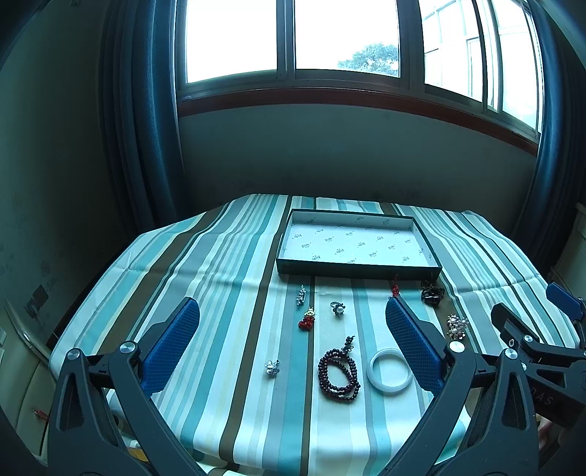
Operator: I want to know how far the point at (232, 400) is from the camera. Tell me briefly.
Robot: Around 0.224 metres.
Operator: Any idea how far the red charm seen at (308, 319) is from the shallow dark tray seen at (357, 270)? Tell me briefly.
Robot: Somewhere around 0.137 metres.
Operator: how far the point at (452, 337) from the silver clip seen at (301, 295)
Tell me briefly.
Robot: My estimate is 0.272 metres.
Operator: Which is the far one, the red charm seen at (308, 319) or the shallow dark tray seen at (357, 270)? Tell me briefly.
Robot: The shallow dark tray, by depth.
